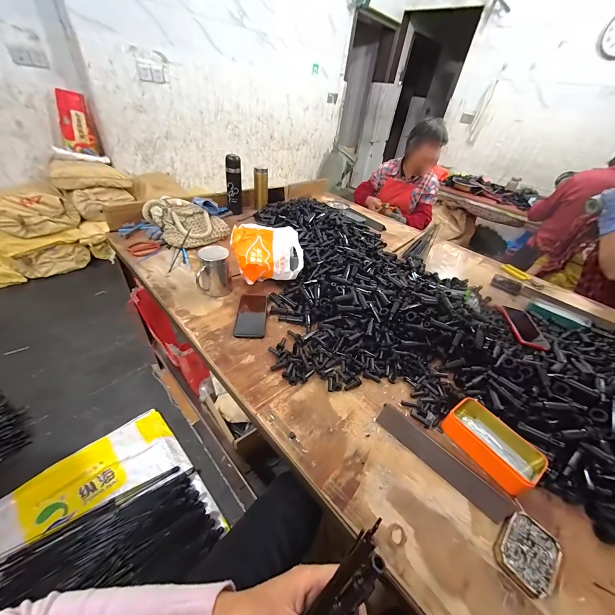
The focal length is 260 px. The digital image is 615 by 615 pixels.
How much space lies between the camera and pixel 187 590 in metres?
0.28

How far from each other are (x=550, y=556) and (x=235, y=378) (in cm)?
54.7

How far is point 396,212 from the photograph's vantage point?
1414 millimetres

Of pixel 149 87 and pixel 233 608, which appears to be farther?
pixel 149 87

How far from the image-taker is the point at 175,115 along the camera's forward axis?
1.98 meters

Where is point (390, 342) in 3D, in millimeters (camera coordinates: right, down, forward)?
(200, 84, 633)

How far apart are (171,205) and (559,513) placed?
4.032 feet

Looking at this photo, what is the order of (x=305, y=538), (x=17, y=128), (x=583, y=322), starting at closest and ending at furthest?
1. (x=305, y=538)
2. (x=583, y=322)
3. (x=17, y=128)

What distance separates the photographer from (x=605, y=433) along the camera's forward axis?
0.45 meters

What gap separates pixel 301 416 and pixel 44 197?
206.1 centimetres

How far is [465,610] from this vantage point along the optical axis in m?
0.32

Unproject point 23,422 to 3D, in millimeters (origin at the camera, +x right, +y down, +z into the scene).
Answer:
(-1123, 456, 1040)

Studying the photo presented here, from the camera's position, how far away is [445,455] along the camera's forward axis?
17.74 inches

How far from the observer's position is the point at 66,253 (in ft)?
5.73

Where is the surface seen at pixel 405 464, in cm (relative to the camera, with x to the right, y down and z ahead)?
(16.8, 26.8, 44.8)

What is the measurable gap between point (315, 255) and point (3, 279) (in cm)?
198.5

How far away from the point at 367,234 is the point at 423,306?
1.615 feet

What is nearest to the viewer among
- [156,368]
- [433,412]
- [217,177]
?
[433,412]

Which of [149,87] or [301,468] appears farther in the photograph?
[149,87]

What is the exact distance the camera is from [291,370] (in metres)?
0.56

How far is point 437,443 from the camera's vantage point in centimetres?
46.2

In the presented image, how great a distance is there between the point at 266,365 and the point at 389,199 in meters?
1.39
